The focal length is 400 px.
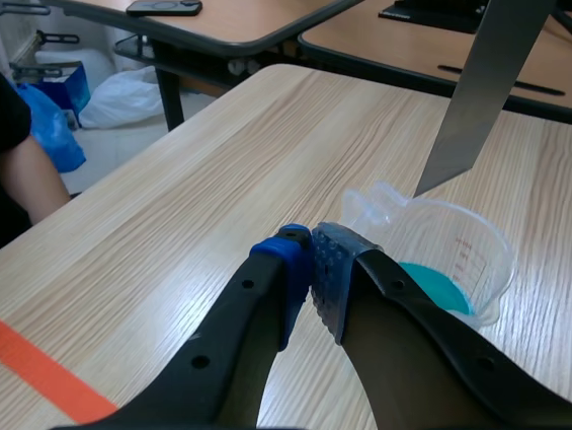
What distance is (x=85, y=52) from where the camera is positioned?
2.215m

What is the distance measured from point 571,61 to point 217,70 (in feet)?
2.442

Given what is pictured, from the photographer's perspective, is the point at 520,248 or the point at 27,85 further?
the point at 27,85

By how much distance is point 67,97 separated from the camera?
1929 millimetres

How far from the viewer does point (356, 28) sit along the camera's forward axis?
801 mm

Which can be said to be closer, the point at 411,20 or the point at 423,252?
the point at 423,252

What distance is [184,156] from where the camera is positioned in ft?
1.516

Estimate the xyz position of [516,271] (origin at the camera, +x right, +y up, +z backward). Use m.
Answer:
(0.196, -0.048, -0.337)

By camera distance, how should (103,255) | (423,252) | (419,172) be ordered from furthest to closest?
(419,172) > (103,255) > (423,252)

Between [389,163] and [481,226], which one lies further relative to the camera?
[389,163]

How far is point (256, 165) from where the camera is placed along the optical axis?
1.467 ft

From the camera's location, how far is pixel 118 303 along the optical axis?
31.2 cm

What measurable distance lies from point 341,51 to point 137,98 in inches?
59.99

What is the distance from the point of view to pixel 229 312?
0.065 metres

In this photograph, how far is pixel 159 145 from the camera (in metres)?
0.479

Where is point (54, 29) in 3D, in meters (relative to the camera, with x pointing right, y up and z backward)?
(-1.317, 1.051, -2.243)

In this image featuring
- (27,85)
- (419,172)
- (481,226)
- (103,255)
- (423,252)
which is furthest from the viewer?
(27,85)

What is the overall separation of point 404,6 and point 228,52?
0.413 metres

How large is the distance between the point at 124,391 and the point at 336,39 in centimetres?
70.4

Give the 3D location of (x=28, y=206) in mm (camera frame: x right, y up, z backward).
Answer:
(-348, 12, -529)

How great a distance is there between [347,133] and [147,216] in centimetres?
26.1

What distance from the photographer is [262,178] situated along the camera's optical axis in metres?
0.429

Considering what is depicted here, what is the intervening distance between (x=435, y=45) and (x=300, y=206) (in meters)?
0.520
